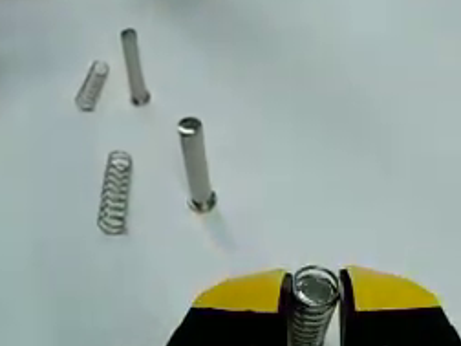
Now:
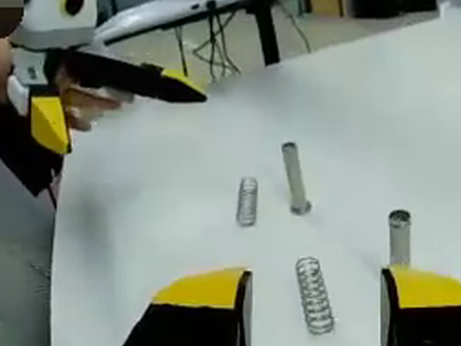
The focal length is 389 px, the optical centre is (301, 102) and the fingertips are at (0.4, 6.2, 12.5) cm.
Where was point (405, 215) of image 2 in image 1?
[195, 123]
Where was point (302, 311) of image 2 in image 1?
[101, 207]
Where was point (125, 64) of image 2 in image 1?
out of view
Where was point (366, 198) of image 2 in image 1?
[201, 102]
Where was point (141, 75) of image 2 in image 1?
out of view
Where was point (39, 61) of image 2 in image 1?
out of view
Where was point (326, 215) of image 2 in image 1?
[162, 110]
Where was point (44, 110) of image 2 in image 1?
out of view
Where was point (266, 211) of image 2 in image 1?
[108, 97]
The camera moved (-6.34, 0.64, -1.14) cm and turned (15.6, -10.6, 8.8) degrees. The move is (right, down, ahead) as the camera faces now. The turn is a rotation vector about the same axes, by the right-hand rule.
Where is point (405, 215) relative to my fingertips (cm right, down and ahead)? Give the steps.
In image 1: (195, 123)
Lens distortion: small
Corrected for the turn = (195, 123) rotated by (-15.6, 10.6, -8.8) degrees = (279, 242)
Disparity in x = 279 − 405 = -126 px
Pixels from centre = 279 − 301 = -22 px
Depth = (focal length × move right − pixels from centre × move ahead) ÷ disparity = (389 × (-6.34) − (-22) × (-1.14)) ÷ (-126) = (-2466.26 − 25.08) ÷ (-126) = -2491.34 ÷ (-126) = 19.8 cm
Right of the camera ≈ 5.6 cm
Down from the camera ≈ 6.1 cm
From the fingertips = (right, down, depth) − fingertips = (5.6, 6.1, 19.8) − (0.4, 6.2, 12.5) = (5.2, -0.1, 7.3) cm
Between the fingers? no
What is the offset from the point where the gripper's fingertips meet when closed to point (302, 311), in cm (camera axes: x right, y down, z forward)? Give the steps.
In image 1: (101, 207)
Lens distortion: too large to triangulate
Estimated depth ≈ 20.5 cm
Right of the camera ≈ 0.1 cm
Down from the camera ≈ 12.3 cm
From the fingertips = (right, down, depth) − fingertips = (0.1, 12.3, 20.5) − (0.4, 6.2, 12.5) = (-0.3, 6.1, 8.0) cm
Between the fingers? no
